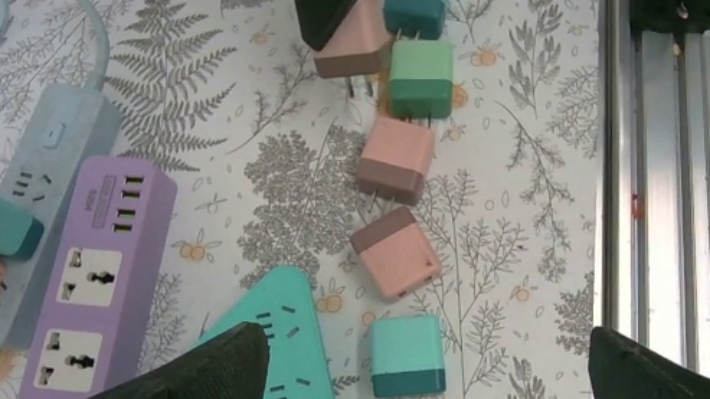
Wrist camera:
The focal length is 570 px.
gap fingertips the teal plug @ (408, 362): 17 centimetres.
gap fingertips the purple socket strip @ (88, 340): 26 centimetres.
